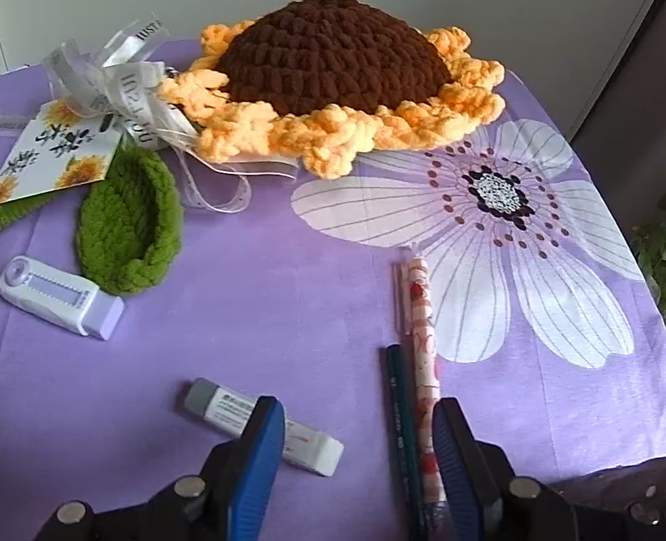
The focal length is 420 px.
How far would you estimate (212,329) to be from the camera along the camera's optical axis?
17.9 centimetres

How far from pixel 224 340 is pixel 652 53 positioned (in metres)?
0.860

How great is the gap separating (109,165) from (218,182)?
0.209 feet

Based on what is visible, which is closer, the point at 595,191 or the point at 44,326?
the point at 44,326

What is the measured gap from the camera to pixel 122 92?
0.159 metres

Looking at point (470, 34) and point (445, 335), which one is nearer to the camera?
point (445, 335)

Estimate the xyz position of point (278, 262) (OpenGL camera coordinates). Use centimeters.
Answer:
(-2.7, 0.4, -20.5)

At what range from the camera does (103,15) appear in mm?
436

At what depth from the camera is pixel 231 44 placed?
22.0cm

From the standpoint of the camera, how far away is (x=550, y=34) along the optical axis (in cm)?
54.2

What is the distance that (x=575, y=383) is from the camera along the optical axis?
0.610 feet

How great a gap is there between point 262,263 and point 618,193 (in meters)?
0.791

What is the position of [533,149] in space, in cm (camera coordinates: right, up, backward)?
(15.8, 10.0, -29.6)

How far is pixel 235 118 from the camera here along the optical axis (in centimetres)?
18.3

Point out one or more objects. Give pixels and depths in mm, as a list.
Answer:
- eraser [305,447]: 148 mm
- table [296,336]: 183 mm
- green pencil [414,512]: 142 mm
- purple cloth [242,302]: 189 mm

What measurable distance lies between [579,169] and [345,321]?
245 mm

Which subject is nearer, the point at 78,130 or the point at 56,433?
the point at 56,433

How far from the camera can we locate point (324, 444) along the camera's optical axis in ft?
0.490
